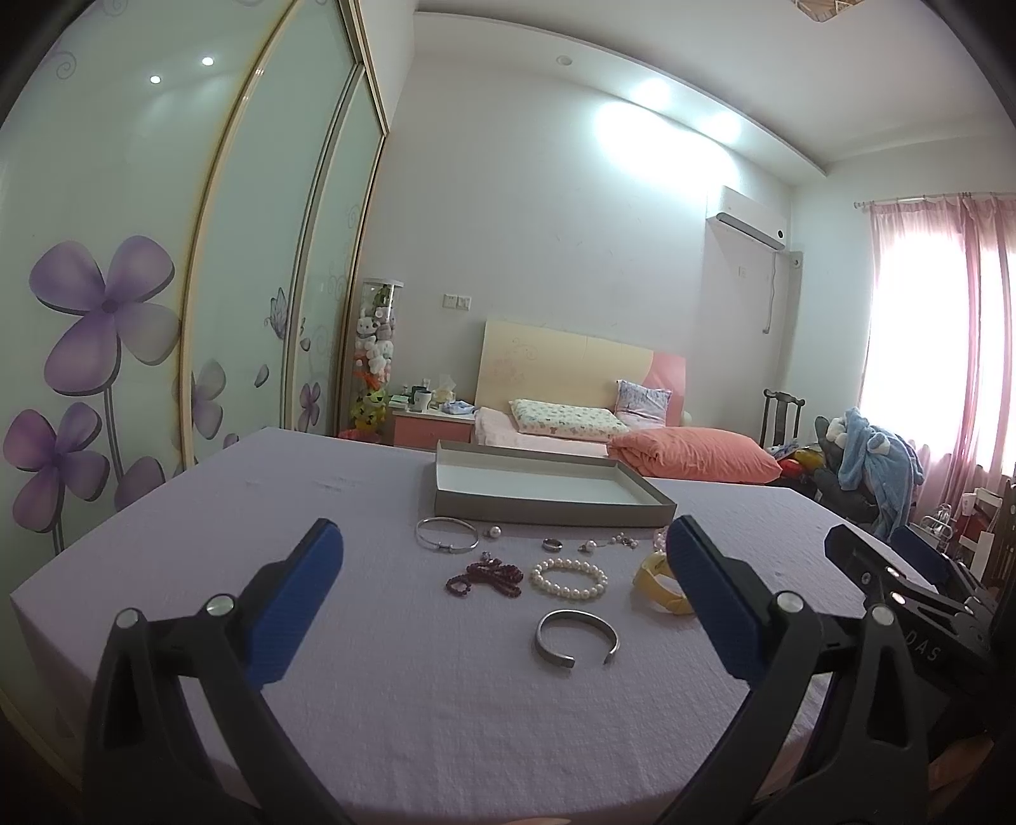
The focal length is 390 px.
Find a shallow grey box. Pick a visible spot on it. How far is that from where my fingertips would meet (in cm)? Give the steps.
Where the fingertips would meet: pixel (505, 516), depth ≈ 13.1 cm
Shallow grey box: pixel (547, 508), depth ≈ 46.1 cm
Ahead = object depth - fingertip depth = 46.1 - 13.1 = 33.0 cm
Right of the fingertips ≈ 4.9 cm
Down from the fingertips ≈ 7.9 cm
Distance = √(ahead² + right² + down²) = √(33.0² + 4.9² + 7.9²) = 34.3 cm
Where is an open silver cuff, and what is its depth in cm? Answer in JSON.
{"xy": [576, 636], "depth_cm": 27.3}
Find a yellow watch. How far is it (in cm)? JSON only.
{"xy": [654, 588], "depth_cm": 32.2}
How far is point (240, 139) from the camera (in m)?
0.699
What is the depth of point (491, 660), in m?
0.236
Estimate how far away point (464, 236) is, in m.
2.337
